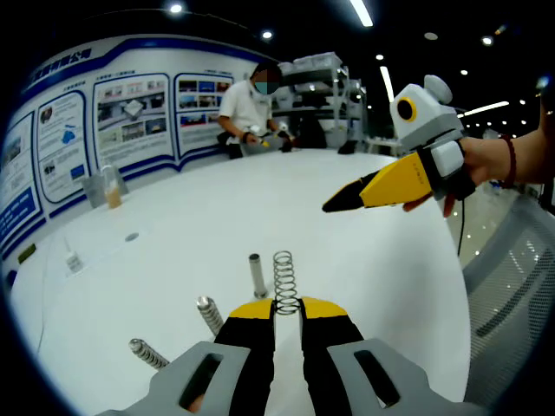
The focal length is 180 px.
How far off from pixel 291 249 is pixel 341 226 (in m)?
0.114

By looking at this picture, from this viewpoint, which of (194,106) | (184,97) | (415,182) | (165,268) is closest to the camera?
(415,182)

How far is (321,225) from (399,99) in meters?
0.256

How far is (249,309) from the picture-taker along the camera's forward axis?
3.42 inches

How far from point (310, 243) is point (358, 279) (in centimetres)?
10.3

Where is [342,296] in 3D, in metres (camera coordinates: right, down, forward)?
(0.069, 0.098, 0.189)

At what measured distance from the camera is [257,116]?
1.344 meters

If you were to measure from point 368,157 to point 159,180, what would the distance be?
2.164 m

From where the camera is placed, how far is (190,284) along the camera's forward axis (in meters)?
0.211

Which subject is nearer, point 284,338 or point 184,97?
point 284,338

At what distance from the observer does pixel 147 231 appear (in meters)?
0.340

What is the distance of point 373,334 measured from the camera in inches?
5.35

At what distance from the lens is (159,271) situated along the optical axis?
22.9cm

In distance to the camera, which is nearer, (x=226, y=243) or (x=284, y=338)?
(x=284, y=338)

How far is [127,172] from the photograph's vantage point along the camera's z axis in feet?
4.654

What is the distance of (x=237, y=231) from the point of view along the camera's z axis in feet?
1.104

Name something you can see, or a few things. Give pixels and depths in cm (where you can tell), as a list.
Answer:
- person (252, 107): 129.1 cm
- steel spring (285, 279)
- bare upright metal pin (257, 276): 18.1 cm

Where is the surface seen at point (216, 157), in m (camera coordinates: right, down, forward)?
(-0.932, -0.779, 2.412)
